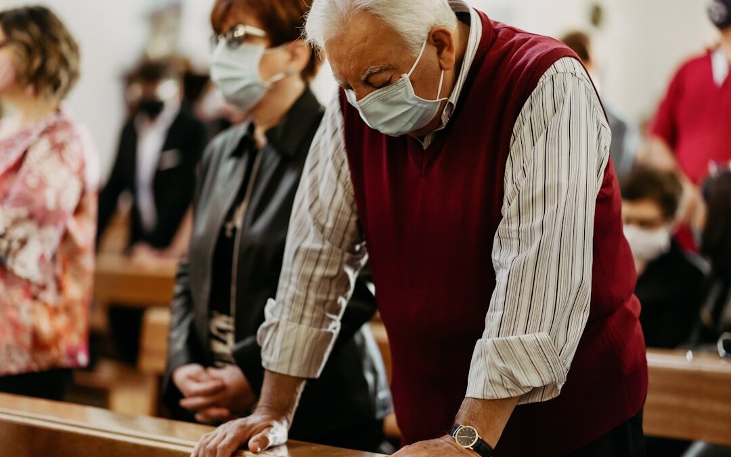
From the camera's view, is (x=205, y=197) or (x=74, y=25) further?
(x=74, y=25)

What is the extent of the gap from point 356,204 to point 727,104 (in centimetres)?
280

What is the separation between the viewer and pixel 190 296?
2.27m

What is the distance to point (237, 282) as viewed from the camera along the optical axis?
2.02 metres

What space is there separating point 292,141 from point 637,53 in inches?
259

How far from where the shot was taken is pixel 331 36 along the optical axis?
1.47m

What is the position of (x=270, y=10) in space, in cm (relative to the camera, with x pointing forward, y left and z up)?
(211, 22, 51)

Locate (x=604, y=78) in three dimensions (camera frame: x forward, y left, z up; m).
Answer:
(7.79, -2.07, 1.29)

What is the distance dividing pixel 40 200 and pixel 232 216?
483 mm

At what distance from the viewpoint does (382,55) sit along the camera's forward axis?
1440 millimetres

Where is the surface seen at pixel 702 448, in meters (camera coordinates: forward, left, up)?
(2.54, -0.95, -0.62)

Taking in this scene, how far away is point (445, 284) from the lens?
151 centimetres

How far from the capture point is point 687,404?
7.16ft

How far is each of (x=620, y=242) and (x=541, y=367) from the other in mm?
313

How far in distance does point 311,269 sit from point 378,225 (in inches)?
7.3

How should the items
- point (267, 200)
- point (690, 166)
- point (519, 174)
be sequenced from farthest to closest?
point (690, 166), point (267, 200), point (519, 174)

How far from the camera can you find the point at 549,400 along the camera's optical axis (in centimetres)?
149

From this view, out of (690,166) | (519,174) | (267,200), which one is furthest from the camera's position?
(690,166)

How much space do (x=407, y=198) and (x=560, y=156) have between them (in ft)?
1.03

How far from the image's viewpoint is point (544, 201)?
135 centimetres

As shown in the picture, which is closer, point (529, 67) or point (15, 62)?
point (529, 67)

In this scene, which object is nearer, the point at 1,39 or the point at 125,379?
the point at 1,39

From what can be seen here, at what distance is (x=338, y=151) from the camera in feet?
5.62
